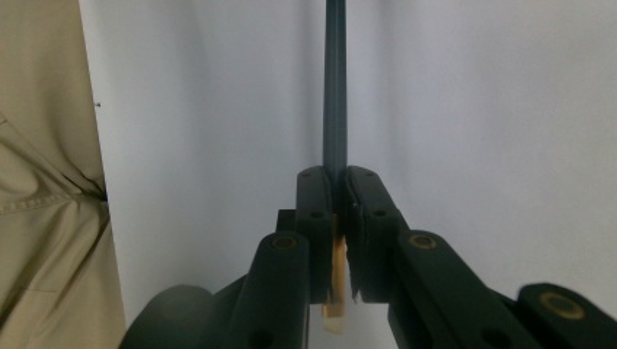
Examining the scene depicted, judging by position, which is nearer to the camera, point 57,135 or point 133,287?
point 133,287

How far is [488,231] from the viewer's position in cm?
14.3

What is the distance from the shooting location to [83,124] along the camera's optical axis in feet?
0.825

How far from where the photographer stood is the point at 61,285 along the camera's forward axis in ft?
0.809

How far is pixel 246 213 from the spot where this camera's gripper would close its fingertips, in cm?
5.3

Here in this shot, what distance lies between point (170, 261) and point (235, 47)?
0.348 feet

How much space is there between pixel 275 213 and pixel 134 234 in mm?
69

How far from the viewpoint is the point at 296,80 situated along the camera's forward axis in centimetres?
14.8

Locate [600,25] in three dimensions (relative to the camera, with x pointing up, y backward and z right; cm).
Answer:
(6.6, -14.1, 13.1)

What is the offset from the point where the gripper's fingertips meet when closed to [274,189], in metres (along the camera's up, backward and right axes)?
(-0.001, -0.036, -0.025)

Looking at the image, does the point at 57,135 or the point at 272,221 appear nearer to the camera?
the point at 272,221

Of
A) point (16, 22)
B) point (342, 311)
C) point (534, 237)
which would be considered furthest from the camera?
point (16, 22)

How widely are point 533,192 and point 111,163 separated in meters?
0.197

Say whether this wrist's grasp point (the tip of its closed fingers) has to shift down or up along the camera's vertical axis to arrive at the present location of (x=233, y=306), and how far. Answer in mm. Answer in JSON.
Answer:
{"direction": "down", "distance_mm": 20}

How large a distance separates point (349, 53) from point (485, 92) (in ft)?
0.211

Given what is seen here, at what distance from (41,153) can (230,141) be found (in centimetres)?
20.4

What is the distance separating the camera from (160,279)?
0.149 meters

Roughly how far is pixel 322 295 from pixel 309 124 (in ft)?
0.286

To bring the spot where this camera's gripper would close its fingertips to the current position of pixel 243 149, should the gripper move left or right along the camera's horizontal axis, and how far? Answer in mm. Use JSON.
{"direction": "left", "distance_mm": 39}

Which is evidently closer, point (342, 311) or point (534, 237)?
point (342, 311)

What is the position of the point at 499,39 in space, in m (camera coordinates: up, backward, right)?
(0.061, -0.144, 0.088)

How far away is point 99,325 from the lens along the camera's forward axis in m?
0.234

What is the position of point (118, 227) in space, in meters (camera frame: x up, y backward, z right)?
(-0.026, -0.150, -0.091)

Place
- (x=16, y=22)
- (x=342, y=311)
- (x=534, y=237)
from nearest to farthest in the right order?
1. (x=342, y=311)
2. (x=534, y=237)
3. (x=16, y=22)

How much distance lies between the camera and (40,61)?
0.775ft

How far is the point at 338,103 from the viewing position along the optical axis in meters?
0.101

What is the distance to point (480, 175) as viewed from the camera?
14.3 cm
